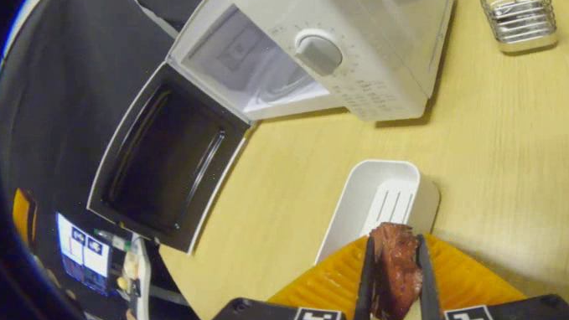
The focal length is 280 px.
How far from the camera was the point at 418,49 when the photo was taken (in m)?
0.215

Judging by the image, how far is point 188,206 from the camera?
51.3cm

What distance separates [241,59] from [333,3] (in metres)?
0.391

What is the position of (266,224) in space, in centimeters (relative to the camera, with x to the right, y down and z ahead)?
(-3.1, 10.2, 37.0)

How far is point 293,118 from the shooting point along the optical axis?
0.464 m

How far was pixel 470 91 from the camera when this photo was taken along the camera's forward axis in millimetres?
220

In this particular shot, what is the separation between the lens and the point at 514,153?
0.156 meters

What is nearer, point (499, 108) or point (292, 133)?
point (499, 108)

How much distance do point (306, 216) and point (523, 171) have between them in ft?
0.785

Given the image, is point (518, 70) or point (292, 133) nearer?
point (518, 70)

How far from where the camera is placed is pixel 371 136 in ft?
0.983

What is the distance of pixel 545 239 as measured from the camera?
10.9 centimetres

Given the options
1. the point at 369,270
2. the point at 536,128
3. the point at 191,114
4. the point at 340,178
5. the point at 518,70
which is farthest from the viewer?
the point at 191,114

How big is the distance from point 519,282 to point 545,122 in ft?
0.505

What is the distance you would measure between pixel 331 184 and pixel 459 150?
0.502 ft

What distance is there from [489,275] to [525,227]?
0.094 meters

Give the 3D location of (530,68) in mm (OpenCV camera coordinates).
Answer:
(238, -105, 169)

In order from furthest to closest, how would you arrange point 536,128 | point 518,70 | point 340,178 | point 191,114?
1. point 191,114
2. point 340,178
3. point 518,70
4. point 536,128

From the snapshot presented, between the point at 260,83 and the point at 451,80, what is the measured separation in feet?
1.262

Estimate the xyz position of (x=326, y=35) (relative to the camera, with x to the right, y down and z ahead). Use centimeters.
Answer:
(2.6, -11.0, 18.9)

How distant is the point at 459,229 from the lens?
0.556 ft

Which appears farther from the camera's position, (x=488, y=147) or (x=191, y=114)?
(x=191, y=114)

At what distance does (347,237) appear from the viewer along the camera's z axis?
218 mm
